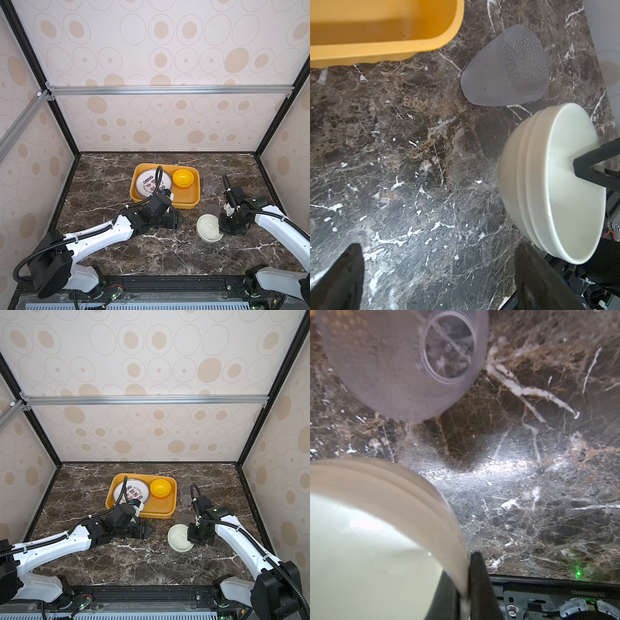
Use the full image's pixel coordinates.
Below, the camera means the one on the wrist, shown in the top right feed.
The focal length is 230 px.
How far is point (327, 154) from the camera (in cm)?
20.0
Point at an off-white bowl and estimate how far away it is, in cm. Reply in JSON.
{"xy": [557, 191], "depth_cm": 22.5}
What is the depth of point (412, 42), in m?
0.168
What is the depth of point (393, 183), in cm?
22.8
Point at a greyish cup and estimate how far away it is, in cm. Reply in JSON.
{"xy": [504, 70], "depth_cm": 21.5}
